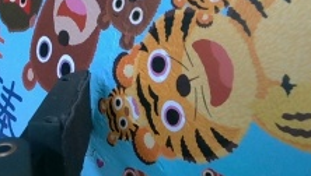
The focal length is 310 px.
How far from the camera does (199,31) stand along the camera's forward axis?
0.250 ft

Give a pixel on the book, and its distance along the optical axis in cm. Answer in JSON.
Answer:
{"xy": [230, 13], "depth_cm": 7.2}

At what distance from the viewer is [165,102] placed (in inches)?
3.25

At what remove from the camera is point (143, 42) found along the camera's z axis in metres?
0.086

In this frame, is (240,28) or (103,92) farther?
(103,92)

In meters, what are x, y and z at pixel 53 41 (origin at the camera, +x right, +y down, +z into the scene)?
(-0.039, -0.018, 0.115)

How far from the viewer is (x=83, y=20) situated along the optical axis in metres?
0.099

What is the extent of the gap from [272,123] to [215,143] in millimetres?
14

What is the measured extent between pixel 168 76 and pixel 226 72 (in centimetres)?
1.6

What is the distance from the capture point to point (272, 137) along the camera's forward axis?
68mm

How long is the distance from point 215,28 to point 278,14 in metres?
0.014

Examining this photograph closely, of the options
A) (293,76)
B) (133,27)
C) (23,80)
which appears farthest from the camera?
(23,80)

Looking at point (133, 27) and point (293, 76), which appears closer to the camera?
point (293, 76)

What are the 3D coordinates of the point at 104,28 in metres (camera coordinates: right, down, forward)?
(-0.016, -0.019, 0.094)

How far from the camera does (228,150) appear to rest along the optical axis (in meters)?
0.074

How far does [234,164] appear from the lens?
0.073 m

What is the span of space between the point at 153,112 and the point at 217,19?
30mm

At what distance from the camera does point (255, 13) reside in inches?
2.71
